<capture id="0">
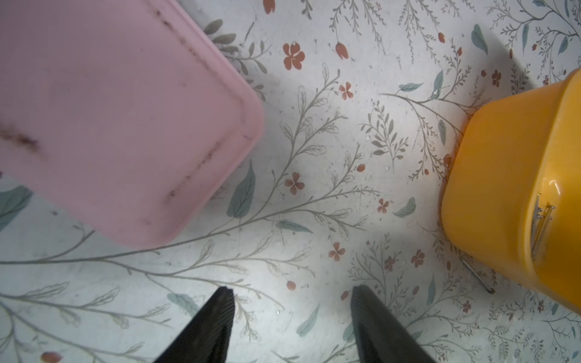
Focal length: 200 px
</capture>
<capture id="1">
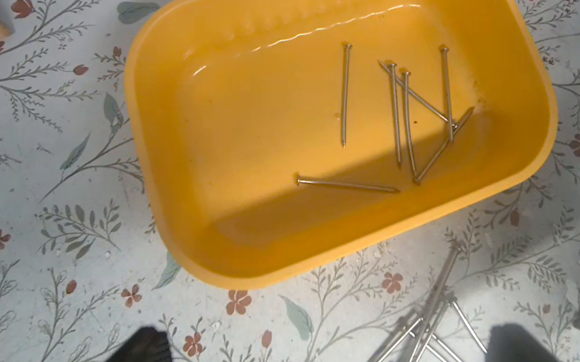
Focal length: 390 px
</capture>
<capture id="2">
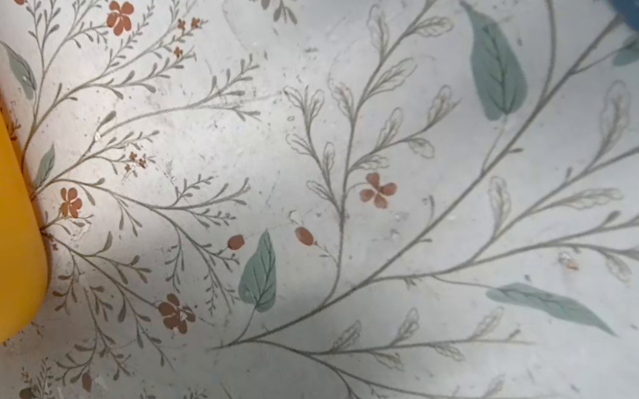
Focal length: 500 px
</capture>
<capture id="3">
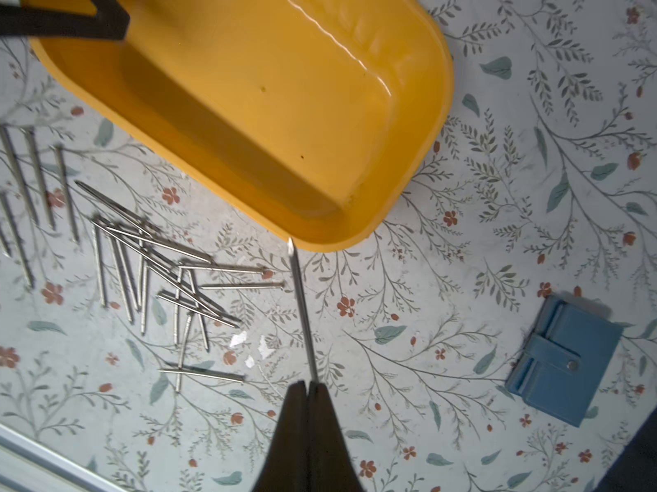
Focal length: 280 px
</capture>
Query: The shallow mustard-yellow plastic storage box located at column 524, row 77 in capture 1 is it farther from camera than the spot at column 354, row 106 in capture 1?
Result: no
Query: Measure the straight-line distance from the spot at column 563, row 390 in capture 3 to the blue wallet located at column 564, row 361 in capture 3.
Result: around 28 millimeters
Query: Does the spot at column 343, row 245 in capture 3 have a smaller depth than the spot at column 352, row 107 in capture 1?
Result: yes
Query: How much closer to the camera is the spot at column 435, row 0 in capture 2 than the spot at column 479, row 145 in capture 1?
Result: 112 millimeters
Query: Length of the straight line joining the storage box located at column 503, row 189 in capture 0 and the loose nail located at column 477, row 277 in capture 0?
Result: around 136 millimeters
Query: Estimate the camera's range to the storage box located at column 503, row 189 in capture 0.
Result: around 149 millimeters
